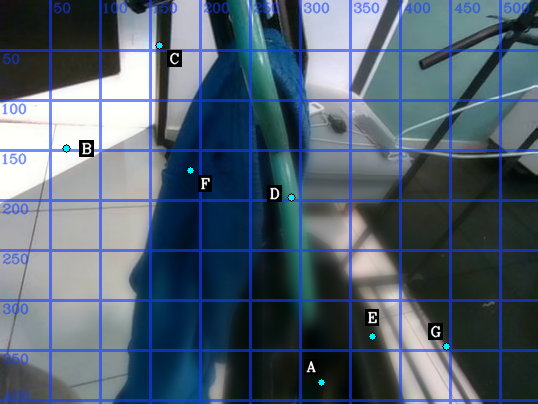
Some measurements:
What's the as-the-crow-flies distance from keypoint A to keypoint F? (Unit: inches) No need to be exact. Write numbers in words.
Three inches
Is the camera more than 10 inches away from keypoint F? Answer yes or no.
No
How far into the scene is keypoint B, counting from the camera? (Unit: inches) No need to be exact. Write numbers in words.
Forty inches
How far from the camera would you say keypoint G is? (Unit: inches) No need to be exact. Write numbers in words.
Thirty-nine inches
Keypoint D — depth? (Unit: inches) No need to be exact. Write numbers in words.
Three inches
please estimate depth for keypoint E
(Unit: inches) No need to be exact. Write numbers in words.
Three inches
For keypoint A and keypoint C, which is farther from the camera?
Keypoint C
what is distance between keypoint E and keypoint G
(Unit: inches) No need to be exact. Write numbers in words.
Forty-four inches
